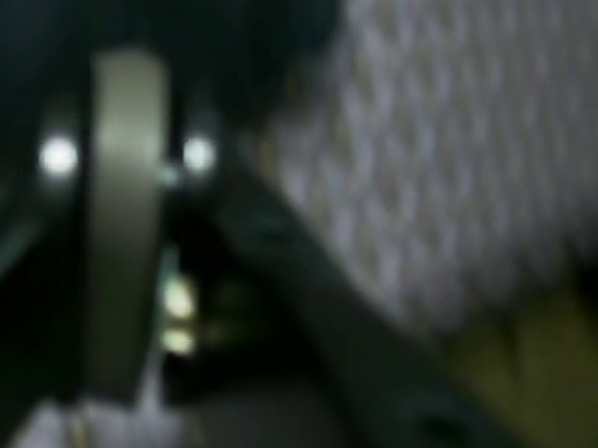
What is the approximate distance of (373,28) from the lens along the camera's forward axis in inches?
13.04

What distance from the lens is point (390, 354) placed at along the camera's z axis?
77mm

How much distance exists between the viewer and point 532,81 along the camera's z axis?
1.338 ft

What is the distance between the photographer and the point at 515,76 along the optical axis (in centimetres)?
39.8

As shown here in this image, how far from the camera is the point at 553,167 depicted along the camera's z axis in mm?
421

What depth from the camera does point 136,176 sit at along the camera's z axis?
10.1 cm

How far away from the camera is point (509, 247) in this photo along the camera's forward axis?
39.8 cm

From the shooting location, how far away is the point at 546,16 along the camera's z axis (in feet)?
1.361
